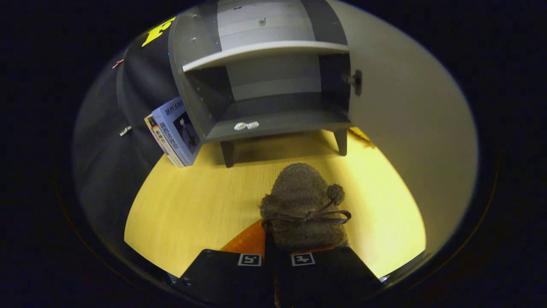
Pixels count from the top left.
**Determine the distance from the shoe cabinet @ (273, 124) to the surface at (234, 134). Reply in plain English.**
Straight-line distance, the shoe cabinet @ (273, 124) to the surface at (234, 134): 88 mm.

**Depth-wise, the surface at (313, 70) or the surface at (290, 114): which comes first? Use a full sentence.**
Of the surface at (290, 114) and the surface at (313, 70), the one nearer the lens is the surface at (290, 114).

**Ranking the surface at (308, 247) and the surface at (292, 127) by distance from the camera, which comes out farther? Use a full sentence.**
Given the surface at (308, 247) and the surface at (292, 127), the farther one from the lens is the surface at (292, 127).

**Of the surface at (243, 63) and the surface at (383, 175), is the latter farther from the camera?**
no

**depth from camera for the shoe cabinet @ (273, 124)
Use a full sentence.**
From the look of it, the shoe cabinet @ (273, 124) is 295 mm from the camera.

